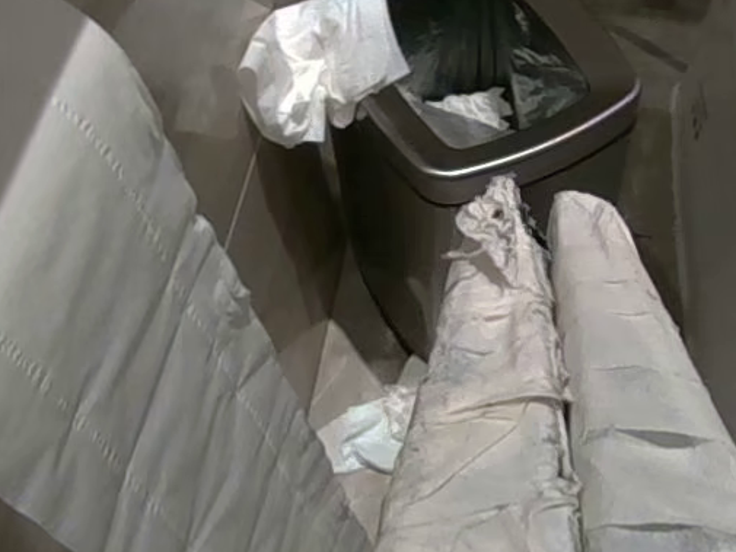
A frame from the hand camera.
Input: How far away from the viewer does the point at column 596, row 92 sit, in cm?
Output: 62.0cm.
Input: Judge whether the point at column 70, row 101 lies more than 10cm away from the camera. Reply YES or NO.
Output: YES.
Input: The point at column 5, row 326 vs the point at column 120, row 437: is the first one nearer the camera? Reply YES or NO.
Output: YES.
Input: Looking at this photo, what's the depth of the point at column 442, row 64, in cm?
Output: 76.1cm.
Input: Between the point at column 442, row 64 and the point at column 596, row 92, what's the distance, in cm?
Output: 17.4cm.
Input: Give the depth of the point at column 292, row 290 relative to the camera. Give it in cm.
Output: 74.9cm.
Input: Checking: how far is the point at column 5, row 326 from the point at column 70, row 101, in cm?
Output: 5.4cm.
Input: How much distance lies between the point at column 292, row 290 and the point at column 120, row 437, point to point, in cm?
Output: 50.1cm.
